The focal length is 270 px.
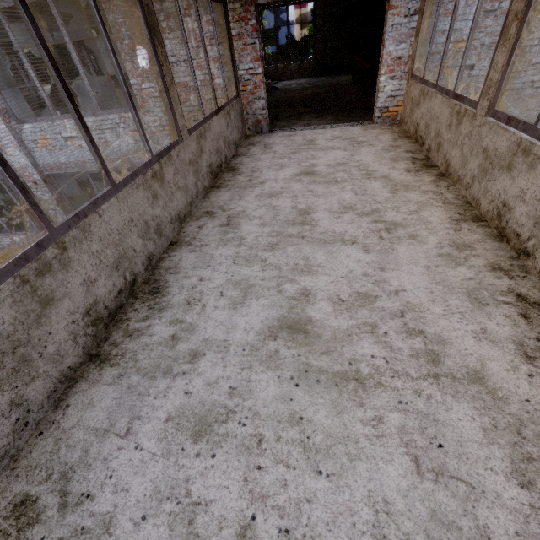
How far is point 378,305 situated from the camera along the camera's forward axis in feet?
6.93

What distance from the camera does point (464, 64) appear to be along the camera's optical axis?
3.33m

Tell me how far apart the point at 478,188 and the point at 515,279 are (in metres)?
1.29

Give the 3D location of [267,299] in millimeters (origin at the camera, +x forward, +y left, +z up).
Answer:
(2293, 18, -247)

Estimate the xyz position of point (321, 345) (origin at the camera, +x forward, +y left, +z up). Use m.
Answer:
(1.89, -0.36, -0.53)

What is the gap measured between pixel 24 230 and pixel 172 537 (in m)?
15.2

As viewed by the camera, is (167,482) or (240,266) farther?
(240,266)

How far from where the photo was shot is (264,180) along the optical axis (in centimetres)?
428

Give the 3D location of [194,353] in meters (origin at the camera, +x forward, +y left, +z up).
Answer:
(1.96, 0.55, -0.60)

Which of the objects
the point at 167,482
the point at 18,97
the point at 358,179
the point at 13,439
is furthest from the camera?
the point at 18,97

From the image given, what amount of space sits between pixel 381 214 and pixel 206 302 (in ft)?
7.22

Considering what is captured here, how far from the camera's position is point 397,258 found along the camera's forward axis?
251 cm

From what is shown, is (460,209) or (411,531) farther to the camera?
(460,209)

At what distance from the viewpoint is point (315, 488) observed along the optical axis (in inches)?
51.1

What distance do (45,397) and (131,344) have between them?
57 cm

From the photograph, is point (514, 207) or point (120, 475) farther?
point (514, 207)

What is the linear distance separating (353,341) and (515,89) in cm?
675

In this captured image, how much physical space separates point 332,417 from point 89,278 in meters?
1.97

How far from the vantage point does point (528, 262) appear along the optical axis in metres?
2.24

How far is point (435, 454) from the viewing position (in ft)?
4.43

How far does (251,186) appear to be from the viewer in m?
4.16

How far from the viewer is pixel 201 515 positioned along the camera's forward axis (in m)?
1.27

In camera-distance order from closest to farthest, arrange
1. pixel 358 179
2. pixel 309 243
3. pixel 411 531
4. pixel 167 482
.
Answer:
pixel 411 531
pixel 167 482
pixel 309 243
pixel 358 179
